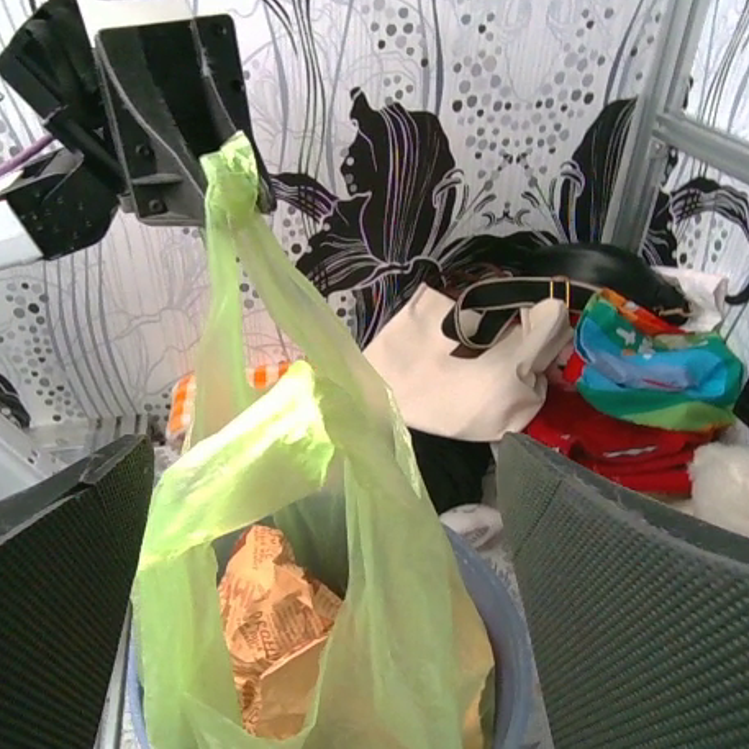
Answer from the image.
Straight-line range from the fingertips to the paper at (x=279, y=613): 0.283m.
